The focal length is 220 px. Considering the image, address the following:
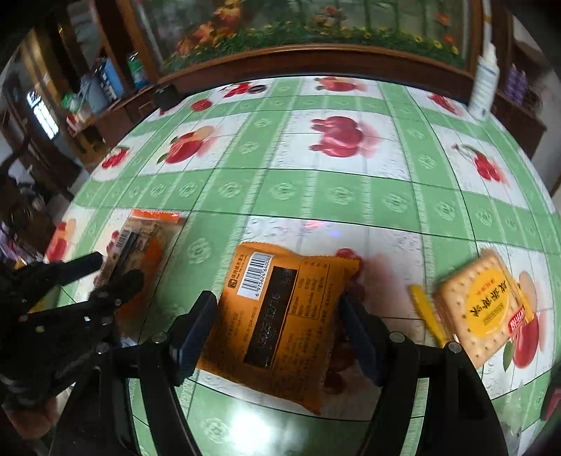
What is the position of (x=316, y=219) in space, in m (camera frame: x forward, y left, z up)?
(0.162, -0.029, 0.013)

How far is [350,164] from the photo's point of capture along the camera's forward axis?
0.621ft

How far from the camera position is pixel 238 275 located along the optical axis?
12.3 cm

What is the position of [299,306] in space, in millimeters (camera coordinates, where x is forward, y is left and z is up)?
(106, -11, -35)

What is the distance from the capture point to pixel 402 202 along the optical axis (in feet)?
0.519

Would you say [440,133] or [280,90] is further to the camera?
[280,90]

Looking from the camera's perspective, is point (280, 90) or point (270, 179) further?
point (280, 90)

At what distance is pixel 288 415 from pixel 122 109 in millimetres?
1480

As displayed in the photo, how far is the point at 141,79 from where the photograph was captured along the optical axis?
859mm

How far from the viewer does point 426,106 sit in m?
0.243

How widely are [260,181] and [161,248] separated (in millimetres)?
108

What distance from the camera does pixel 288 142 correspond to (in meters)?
0.221

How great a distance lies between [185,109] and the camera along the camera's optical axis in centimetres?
35.7

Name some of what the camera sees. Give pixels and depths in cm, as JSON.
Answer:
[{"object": "orange pack", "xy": [281, 326], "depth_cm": 10.2}]

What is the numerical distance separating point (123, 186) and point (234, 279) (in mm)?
254

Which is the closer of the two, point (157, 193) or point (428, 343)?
point (428, 343)

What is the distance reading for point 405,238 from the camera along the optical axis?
141mm

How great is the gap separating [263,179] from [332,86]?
0.829 ft
